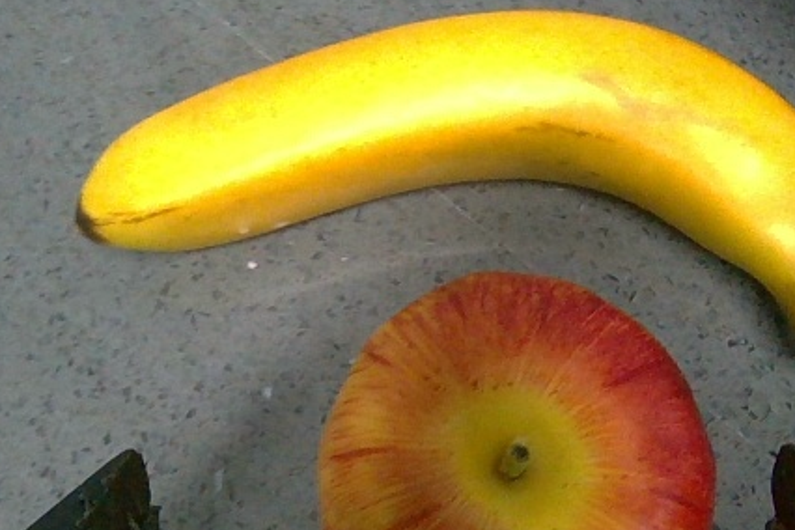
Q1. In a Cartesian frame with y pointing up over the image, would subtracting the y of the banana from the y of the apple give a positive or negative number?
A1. Negative.

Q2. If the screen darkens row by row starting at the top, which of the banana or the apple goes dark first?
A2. The banana.

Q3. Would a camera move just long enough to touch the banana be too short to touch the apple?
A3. No.

